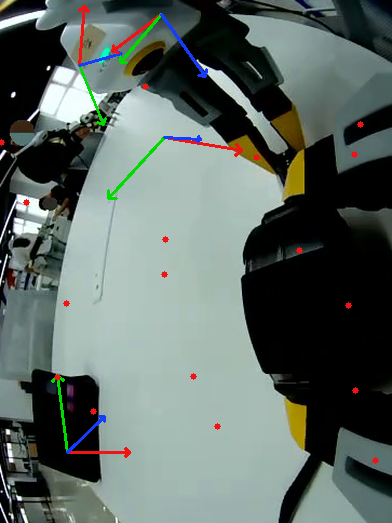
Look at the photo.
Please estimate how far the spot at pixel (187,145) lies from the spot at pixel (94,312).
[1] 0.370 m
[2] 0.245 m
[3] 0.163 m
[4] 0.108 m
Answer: 1
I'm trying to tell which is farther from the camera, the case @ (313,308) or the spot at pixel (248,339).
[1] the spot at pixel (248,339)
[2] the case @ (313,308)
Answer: 1
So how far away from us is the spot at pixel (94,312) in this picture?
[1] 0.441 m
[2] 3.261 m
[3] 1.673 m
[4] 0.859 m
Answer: 1
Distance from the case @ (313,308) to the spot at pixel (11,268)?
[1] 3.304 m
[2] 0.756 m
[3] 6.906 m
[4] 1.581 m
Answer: 3
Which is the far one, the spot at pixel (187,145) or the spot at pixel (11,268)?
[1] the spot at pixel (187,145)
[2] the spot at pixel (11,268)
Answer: 2
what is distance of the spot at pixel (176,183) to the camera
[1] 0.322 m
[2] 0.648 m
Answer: 1
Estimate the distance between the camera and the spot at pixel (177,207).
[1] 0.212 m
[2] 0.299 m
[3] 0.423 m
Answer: 2
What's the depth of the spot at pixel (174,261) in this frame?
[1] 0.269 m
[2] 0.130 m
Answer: 1
